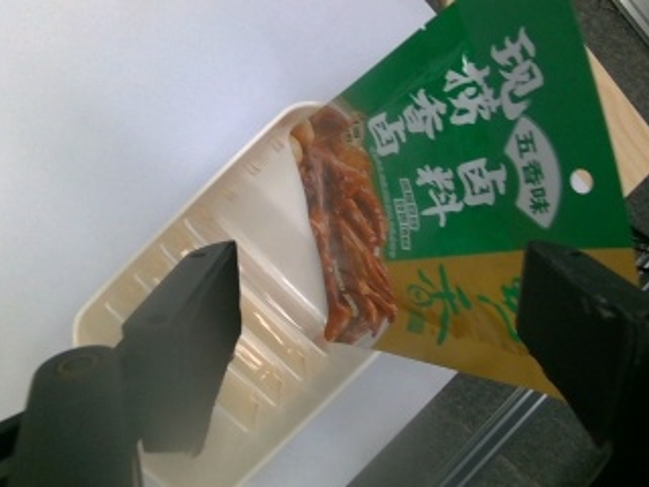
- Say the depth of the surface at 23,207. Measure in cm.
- It's about 32.2 cm away.
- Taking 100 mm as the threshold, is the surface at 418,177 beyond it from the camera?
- yes
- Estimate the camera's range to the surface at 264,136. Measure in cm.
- I'd say 30.9 cm.
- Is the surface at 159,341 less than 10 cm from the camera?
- yes
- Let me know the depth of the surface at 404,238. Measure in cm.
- 22.4 cm.
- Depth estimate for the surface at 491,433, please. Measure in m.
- The camera is 1.107 m from the surface at 491,433.
